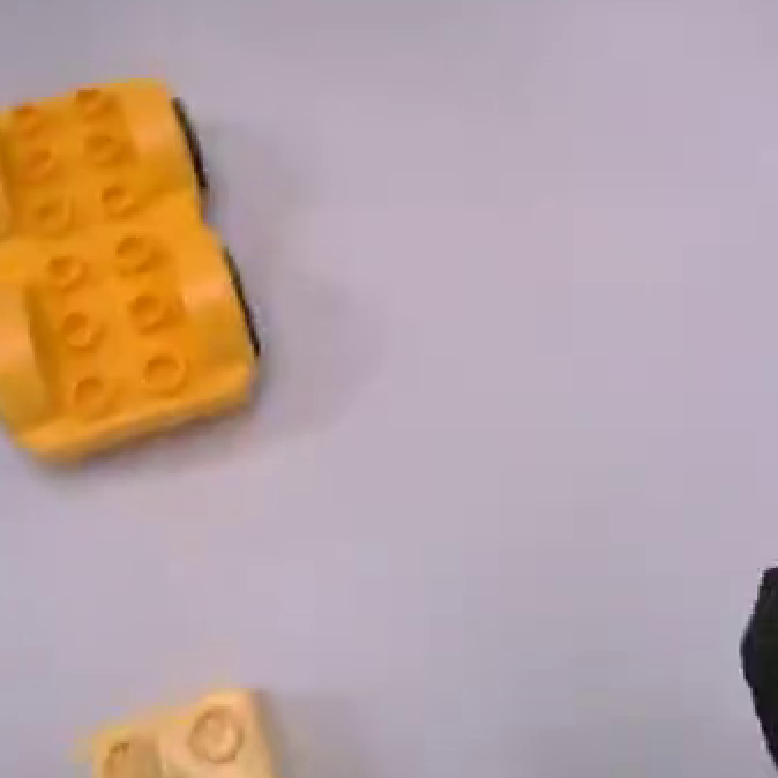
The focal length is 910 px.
[INFO] the small block observed depth: 159 millimeters
[INFO] the small block lateral position vs fingertips: left 23 millimeters
